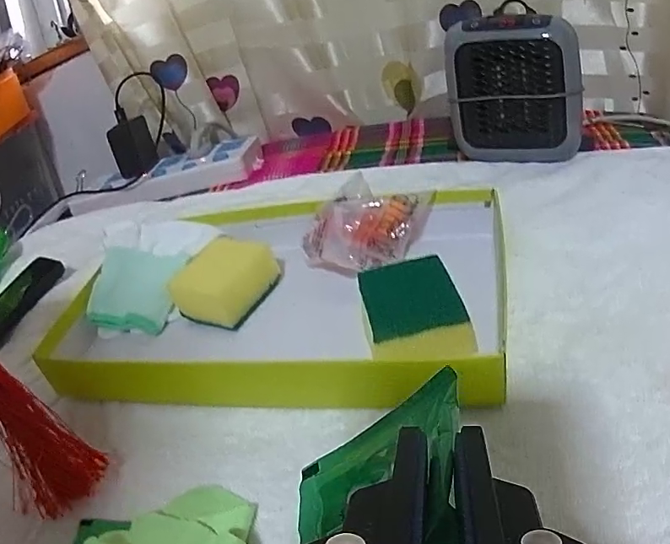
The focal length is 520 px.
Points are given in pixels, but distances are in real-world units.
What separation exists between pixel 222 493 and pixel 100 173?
58.1 cm

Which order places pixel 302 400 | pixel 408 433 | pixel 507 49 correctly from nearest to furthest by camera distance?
pixel 408 433
pixel 302 400
pixel 507 49

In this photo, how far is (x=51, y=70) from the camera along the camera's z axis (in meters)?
0.65

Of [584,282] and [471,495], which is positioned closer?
[471,495]

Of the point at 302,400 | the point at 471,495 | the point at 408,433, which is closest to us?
the point at 471,495

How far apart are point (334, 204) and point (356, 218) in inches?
0.85

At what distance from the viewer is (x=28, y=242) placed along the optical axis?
53.9 cm

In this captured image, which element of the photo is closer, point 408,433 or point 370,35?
point 408,433

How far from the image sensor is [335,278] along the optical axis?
327 mm

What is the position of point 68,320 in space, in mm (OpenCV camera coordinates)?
(-184, 29, 322)

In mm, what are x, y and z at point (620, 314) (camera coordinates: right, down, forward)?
(153, 21, 248)

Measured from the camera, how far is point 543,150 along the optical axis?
0.42 meters

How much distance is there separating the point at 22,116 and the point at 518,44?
2.121 ft

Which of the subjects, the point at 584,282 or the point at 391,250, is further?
the point at 391,250

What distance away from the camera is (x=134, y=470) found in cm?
24.3

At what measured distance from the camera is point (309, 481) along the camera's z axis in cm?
16.8

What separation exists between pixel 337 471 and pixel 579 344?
0.15 metres

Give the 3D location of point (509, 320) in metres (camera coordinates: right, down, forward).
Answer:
(0.093, 0.025, 0.266)

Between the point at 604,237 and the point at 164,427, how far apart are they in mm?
292

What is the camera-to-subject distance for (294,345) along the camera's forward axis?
28.6 centimetres

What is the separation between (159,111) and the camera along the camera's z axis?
0.61 m

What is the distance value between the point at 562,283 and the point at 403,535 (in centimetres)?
23.9

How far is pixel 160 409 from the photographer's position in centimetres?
27.5
